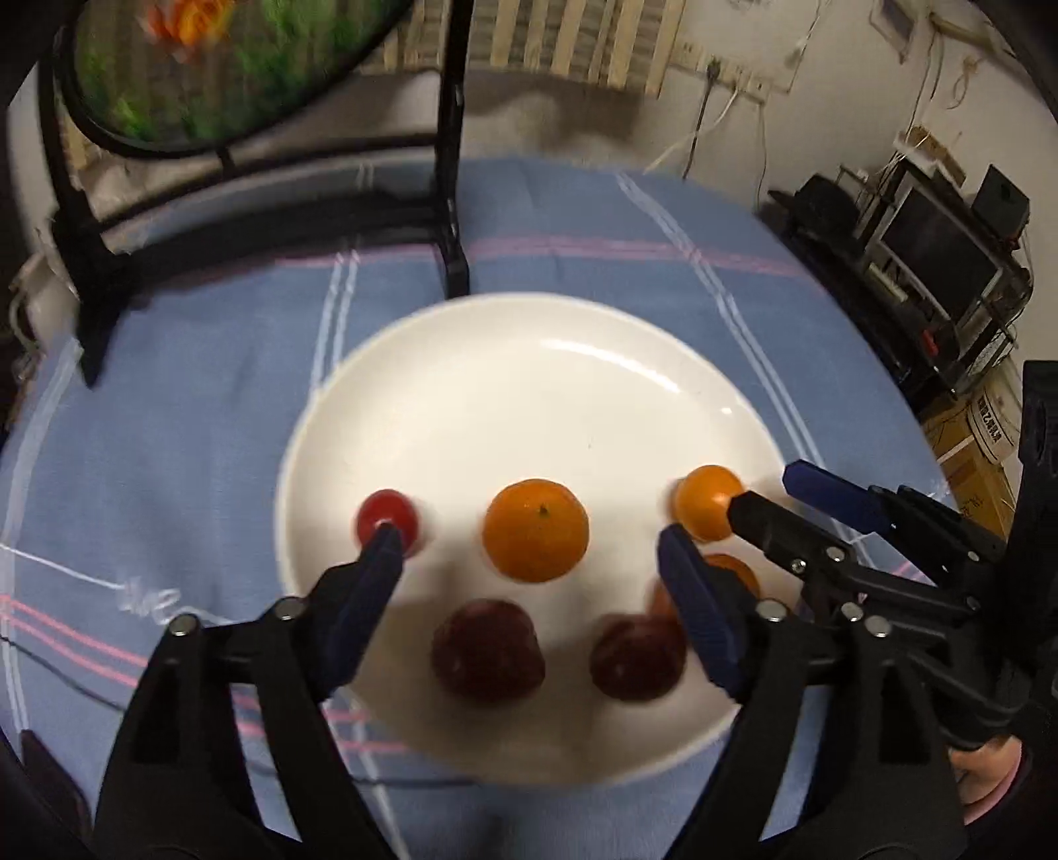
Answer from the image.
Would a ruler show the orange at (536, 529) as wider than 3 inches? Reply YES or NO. NO
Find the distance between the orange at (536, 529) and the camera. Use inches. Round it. It's 6 inches away.
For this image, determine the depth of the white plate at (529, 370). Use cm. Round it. 23 centimeters or so.
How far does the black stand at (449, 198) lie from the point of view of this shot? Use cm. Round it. 26 centimeters, roughly.
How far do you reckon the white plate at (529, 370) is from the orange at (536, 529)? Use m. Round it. Somewhere around 0.11 meters.
